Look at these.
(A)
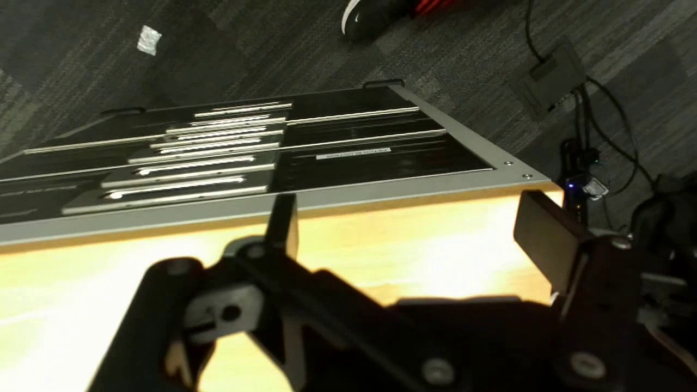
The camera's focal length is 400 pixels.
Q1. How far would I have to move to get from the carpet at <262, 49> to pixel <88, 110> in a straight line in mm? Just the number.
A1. 544

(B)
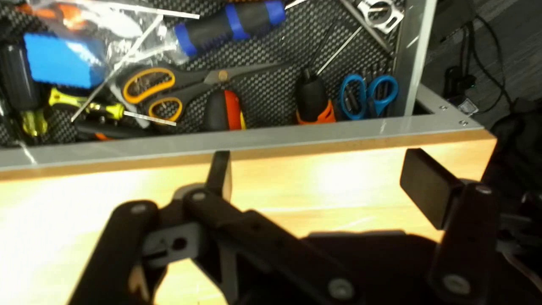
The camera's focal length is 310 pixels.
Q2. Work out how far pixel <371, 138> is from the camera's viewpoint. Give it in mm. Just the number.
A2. 315

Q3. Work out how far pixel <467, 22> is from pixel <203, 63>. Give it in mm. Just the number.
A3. 1294

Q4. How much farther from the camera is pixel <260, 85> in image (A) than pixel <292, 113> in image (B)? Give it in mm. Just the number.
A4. 708

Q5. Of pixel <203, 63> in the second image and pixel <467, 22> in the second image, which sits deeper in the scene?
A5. pixel <467, 22> in the second image

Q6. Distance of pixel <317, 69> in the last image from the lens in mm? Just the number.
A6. 421

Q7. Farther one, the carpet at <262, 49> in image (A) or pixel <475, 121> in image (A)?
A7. pixel <475, 121> in image (A)

